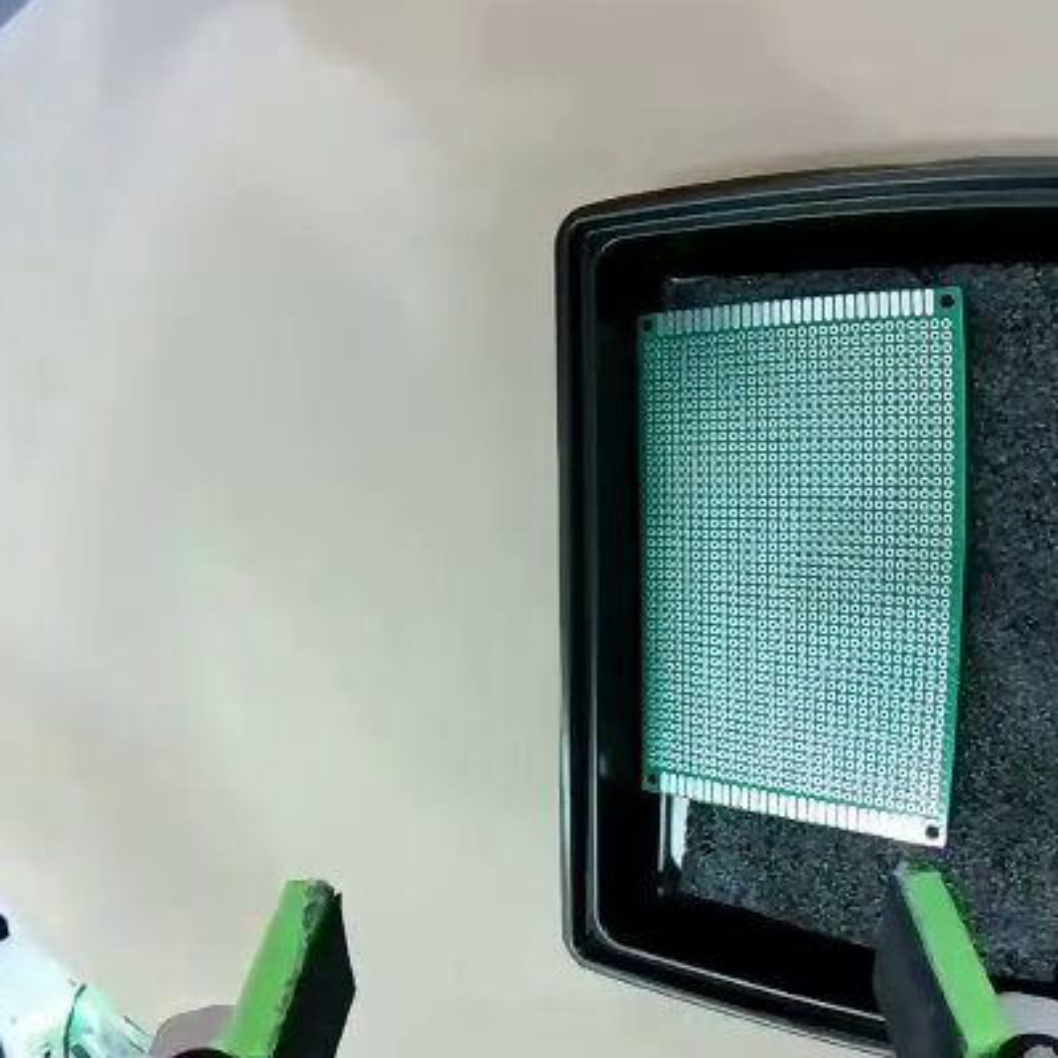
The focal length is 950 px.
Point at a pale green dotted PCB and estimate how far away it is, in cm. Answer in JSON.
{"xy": [802, 420], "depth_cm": 20.5}
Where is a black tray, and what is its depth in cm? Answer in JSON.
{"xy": [1008, 208], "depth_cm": 15.9}
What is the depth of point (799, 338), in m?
0.202
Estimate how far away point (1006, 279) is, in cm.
17.3
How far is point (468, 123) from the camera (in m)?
0.255
